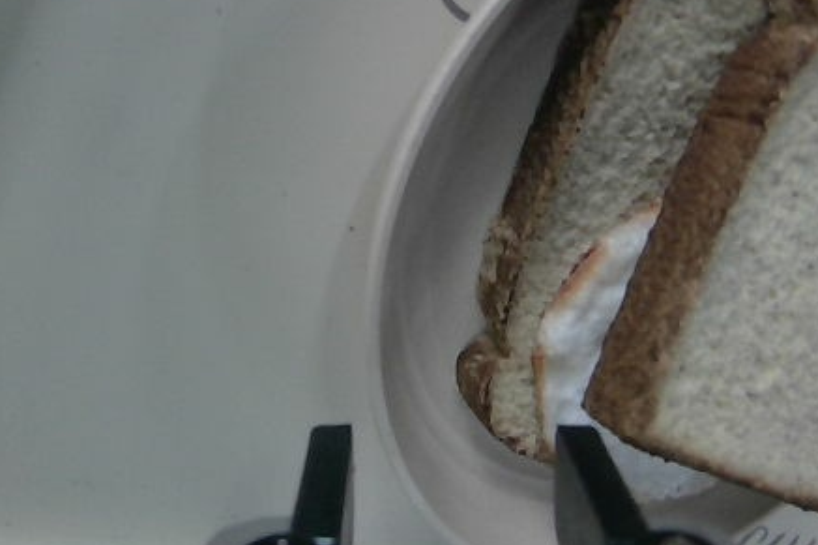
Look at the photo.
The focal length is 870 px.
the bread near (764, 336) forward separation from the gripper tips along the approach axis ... 5.2 cm
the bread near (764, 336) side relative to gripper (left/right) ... right
